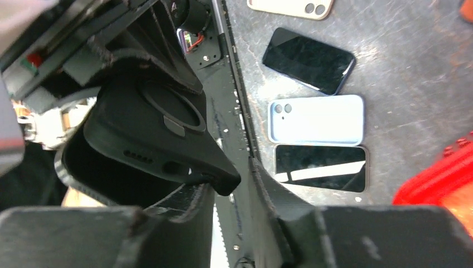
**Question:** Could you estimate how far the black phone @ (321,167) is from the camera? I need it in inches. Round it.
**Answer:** About 15 inches

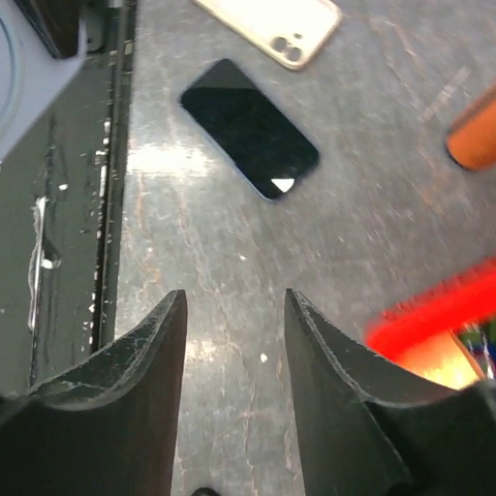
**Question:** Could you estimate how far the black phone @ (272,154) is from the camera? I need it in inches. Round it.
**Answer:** About 17 inches

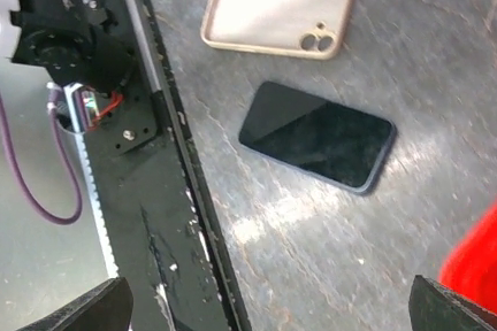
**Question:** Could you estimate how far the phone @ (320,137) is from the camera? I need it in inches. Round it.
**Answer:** About 18 inches

